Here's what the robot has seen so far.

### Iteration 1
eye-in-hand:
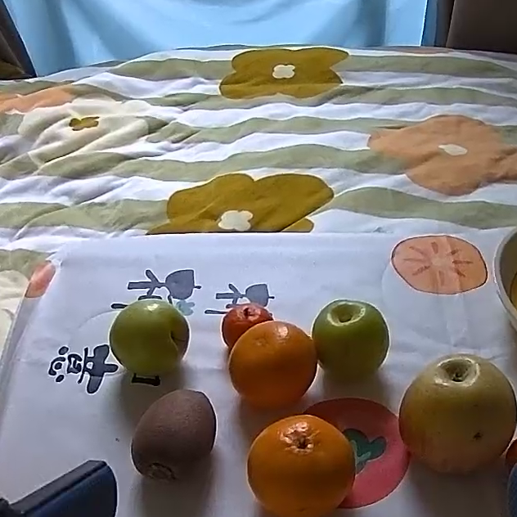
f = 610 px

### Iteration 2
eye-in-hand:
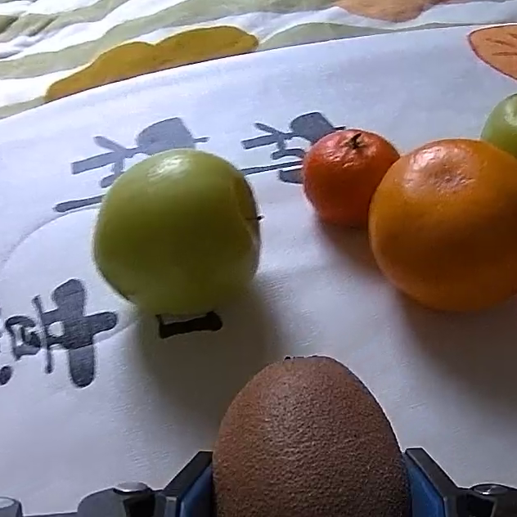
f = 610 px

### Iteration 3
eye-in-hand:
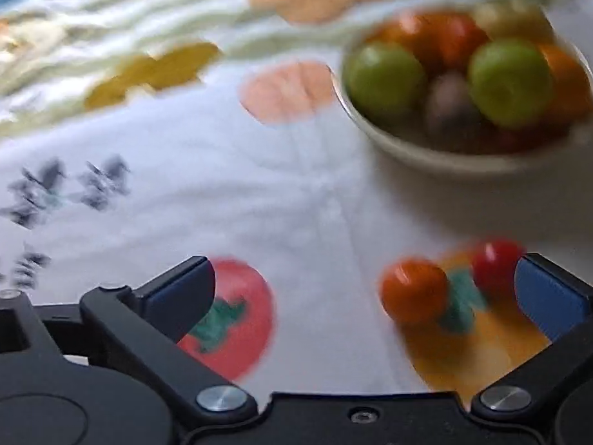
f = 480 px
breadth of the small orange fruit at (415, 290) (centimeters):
4
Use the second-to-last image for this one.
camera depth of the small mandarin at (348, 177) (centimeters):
21
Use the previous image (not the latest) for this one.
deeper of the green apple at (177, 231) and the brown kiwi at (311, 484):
green apple
